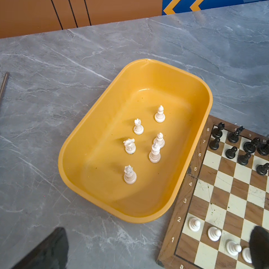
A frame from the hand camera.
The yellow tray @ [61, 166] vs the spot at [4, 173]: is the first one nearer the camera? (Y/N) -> Y
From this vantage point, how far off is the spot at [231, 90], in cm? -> ~38.3 cm
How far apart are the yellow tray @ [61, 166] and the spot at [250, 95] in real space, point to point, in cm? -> ~37.8 cm
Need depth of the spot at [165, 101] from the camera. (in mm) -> ~372 mm
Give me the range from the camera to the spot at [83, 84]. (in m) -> ~0.411 m
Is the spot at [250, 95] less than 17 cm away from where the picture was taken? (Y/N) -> N
